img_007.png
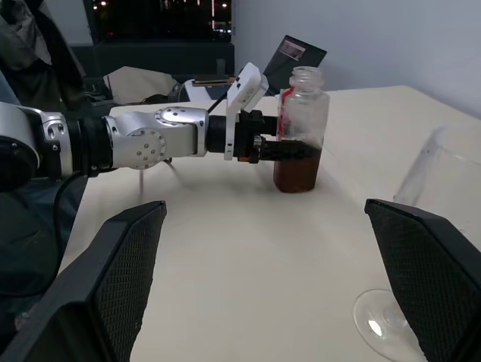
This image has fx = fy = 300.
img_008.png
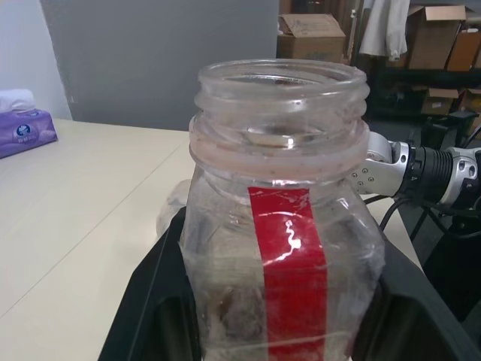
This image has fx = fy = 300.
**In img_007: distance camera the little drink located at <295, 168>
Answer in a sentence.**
I'd say 0.394 meters.

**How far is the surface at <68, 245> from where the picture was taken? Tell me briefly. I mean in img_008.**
About 0.357 meters from the camera.

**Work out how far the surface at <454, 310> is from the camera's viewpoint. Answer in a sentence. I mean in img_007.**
The surface at <454, 310> sits about 0.064 meters away.

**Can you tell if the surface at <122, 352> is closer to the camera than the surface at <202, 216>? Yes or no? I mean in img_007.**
yes

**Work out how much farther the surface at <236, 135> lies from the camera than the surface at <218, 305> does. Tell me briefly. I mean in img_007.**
Estimated 0.108 meters.

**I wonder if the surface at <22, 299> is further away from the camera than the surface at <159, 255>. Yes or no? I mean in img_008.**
yes

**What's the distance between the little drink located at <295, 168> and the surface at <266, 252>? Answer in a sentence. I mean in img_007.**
That's roughly 0.126 meters.

